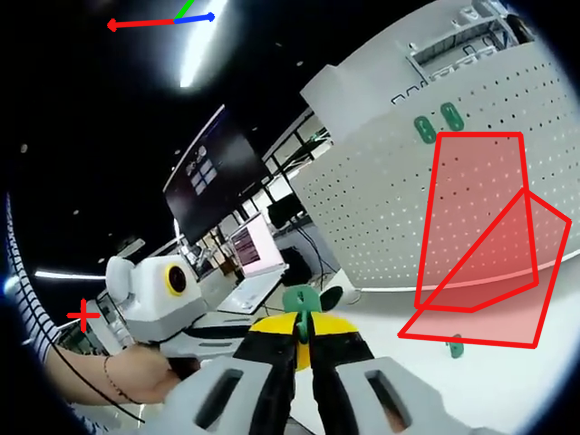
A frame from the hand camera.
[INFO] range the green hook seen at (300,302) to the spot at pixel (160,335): 11 cm
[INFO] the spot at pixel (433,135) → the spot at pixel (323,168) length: 23 cm
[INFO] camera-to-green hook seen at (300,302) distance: 12 cm
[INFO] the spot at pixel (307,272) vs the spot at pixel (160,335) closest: the spot at pixel (160,335)
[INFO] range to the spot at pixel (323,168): 40 cm
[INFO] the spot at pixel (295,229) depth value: 270 cm
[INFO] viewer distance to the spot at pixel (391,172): 30 cm
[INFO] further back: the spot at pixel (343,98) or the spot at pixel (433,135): the spot at pixel (343,98)
